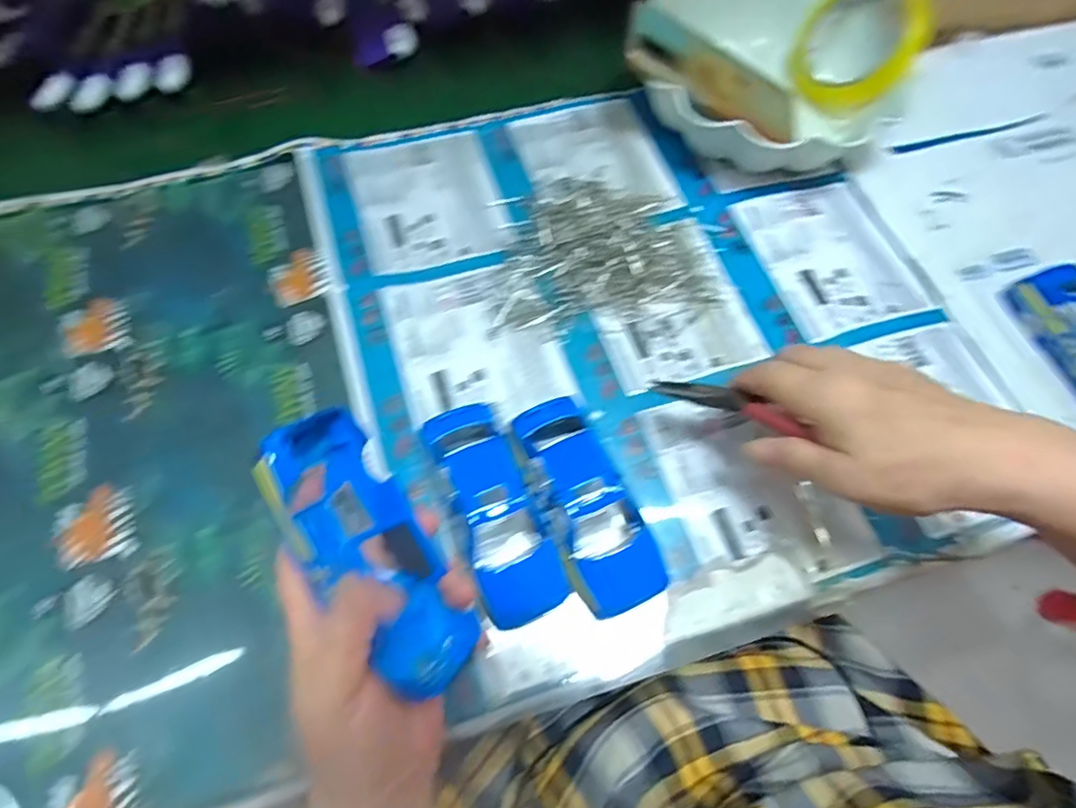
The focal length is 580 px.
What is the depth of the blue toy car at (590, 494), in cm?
33.4
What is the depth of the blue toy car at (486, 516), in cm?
32.9
